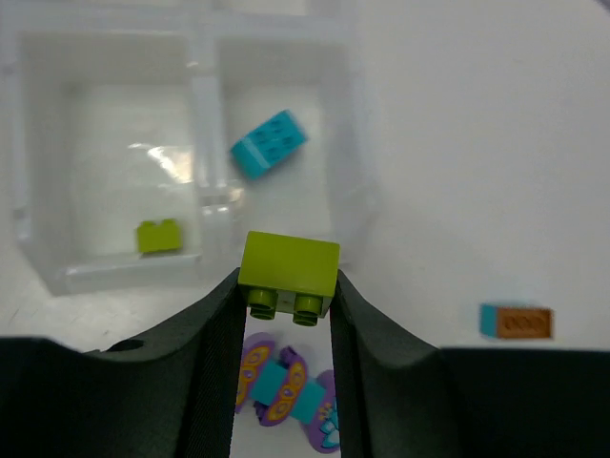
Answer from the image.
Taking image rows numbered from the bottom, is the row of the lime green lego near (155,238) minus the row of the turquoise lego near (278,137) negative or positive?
negative
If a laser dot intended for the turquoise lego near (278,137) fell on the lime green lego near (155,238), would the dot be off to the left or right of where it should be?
left
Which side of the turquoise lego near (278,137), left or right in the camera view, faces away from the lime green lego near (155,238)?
right
